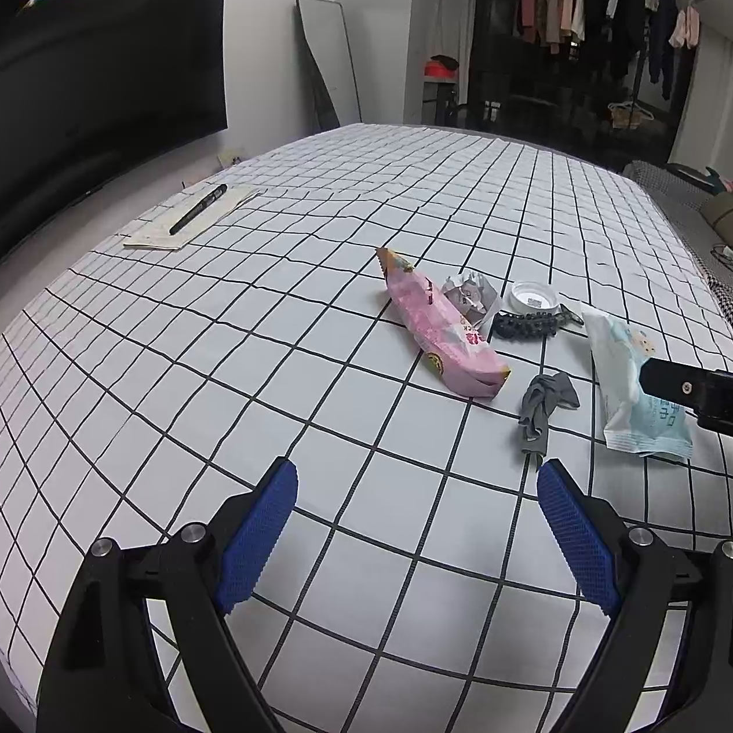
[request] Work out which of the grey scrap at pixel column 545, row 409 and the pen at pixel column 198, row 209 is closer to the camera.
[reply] The grey scrap, it seems.
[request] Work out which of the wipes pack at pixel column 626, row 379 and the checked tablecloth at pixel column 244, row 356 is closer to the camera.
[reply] The wipes pack, it seems.
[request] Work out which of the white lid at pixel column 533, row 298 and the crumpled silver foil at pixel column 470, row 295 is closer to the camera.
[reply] The crumpled silver foil, it seems.
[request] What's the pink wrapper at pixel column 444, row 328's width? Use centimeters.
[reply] It measures about 3.3 cm.
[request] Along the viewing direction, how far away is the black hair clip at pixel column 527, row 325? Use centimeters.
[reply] About 24.0 cm.
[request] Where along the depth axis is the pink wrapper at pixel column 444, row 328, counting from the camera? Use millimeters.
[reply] Looks like 214 mm.
